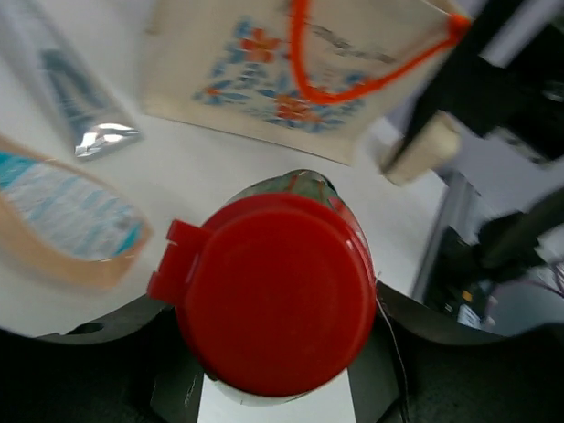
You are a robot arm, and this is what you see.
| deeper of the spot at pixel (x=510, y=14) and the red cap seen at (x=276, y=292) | the spot at pixel (x=510, y=14) |
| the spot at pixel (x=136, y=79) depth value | 437 millimeters |
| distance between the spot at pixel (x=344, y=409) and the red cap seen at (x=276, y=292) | 376 millimeters |
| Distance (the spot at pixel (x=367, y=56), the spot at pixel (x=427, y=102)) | 161 millimeters |
